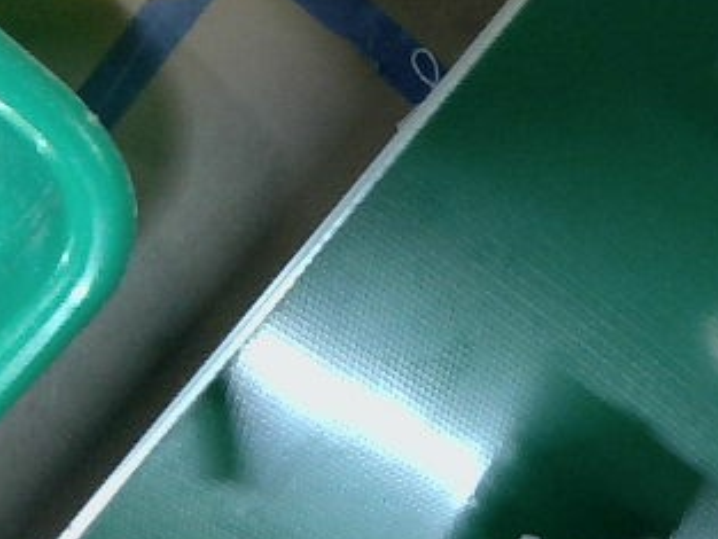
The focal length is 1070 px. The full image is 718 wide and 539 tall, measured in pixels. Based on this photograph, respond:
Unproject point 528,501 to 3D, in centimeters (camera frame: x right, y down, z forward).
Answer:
(2.6, 3.5, 16.1)

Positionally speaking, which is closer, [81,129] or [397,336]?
[397,336]

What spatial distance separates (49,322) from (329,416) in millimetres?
71

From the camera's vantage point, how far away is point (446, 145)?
14.5cm

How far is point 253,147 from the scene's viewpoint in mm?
219

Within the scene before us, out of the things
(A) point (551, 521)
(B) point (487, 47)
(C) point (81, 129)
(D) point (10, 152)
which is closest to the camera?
(B) point (487, 47)

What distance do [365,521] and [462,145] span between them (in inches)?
2.37

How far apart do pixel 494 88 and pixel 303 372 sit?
0.164 feet

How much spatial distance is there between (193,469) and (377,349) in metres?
0.034

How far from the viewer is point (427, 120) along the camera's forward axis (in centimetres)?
14.4

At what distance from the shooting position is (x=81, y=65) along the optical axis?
8.54 inches

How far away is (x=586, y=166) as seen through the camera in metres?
0.144

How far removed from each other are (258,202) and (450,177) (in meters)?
0.083

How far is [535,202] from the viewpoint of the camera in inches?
5.77

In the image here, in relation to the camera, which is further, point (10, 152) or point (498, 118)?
point (10, 152)

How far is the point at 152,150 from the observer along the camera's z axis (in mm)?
221

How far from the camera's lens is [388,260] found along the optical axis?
15.1 cm

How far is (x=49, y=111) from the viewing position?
19.4cm

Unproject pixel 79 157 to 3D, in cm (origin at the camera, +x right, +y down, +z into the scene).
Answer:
(-5.0, -2.0, 19.6)

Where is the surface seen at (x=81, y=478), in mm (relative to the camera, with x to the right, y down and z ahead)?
(-61, 46, 249)

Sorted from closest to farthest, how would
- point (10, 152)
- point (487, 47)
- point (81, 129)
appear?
point (487, 47)
point (81, 129)
point (10, 152)

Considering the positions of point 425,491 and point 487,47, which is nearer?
point 487,47
